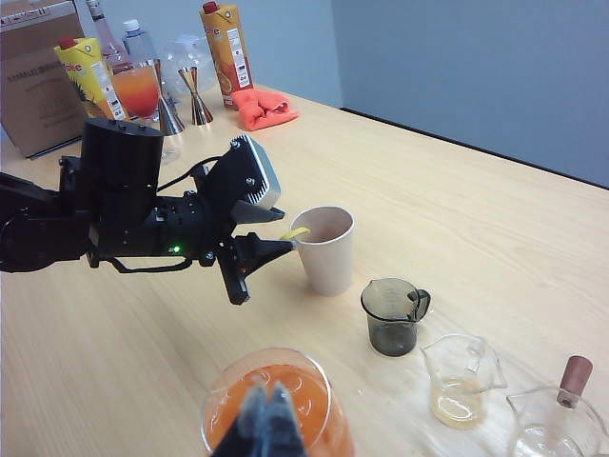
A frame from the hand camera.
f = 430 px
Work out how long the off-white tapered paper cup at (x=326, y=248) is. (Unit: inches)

4.3

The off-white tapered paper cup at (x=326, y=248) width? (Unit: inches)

2.5

